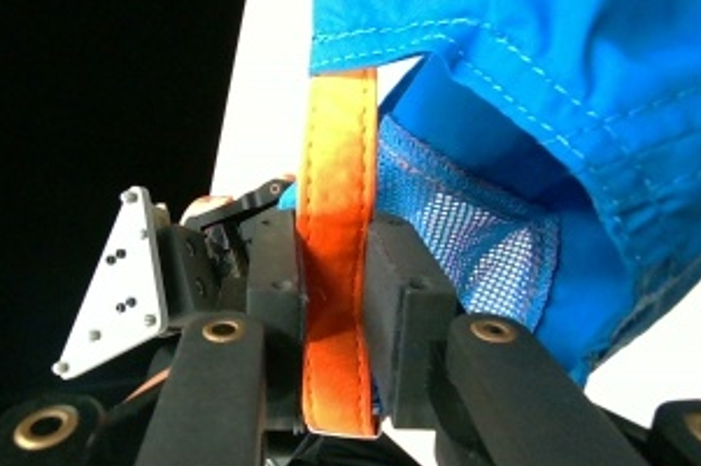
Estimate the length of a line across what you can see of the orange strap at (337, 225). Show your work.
Actual span ≈ 8.1 cm
Opposite edges: (337, 75), (337, 432)
Apparent span = 432 - 75 = 357 px
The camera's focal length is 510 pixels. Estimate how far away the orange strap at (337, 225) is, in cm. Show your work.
Distance from the camera = focal length · actual span / apparent span = 510 · 8.1 / 357 = 11.6 cm
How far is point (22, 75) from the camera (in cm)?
105.2
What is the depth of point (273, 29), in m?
0.519
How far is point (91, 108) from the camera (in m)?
1.145
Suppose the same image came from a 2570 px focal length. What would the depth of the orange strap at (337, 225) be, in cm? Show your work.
Distance from the camera = focal length · actual span / apparent span = 2570 · 8.1 / 357 = 58.3 cm
